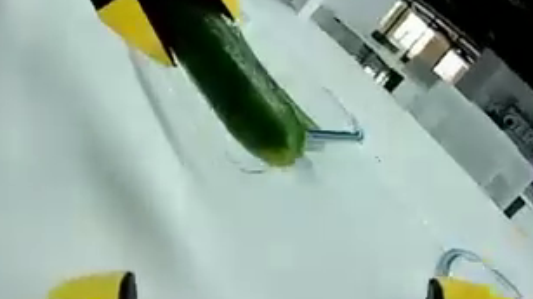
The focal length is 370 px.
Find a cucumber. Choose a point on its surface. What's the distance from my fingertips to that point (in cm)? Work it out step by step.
Where the fingertips would meet: pixel (319, 252), depth ≈ 12.8 cm
Cucumber: pixel (257, 112), depth ≈ 16.2 cm
Ahead = object depth - fingertip depth = 16.2 - 12.8 = 3.4 cm
Right of the fingertips ≈ -2.5 cm
Down from the fingertips ≈ -5.1 cm
Distance = √(ahead² + right² + down²) = √(3.4² + (-2.5)² + (-5.1)²) = 6.6 cm
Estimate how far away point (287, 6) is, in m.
1.189
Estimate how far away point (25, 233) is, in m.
0.116
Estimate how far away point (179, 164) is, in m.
0.225
